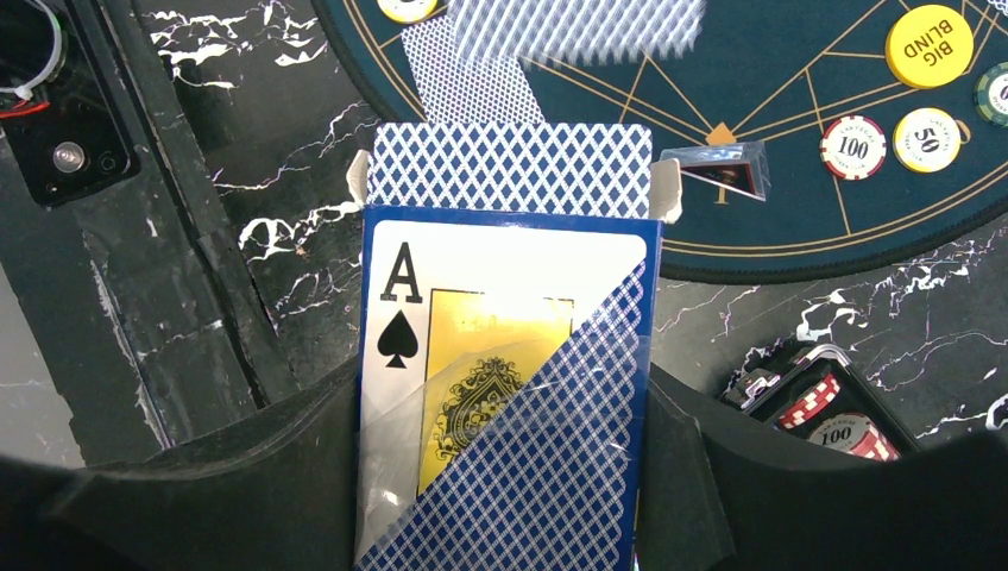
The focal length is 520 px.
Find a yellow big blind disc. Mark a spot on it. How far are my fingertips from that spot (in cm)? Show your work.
Where the fingertips would meet: at (498, 356), depth ≈ 14.9 cm
Yellow big blind disc: at (928, 42), depth ≈ 31.9 cm
Forward = object depth − fingertip depth = 31.9 − 14.9 = 17.0 cm
Right of the fingertips ≈ 26.7 cm
Down from the fingertips ≈ -17.4 cm
Total distance = √(forward² + right² + down²) = √(17.0² + 26.7² + (-17.4)²) = 36.1 cm
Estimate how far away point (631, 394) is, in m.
0.107
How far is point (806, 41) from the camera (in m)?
0.323
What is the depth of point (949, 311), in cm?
32.5
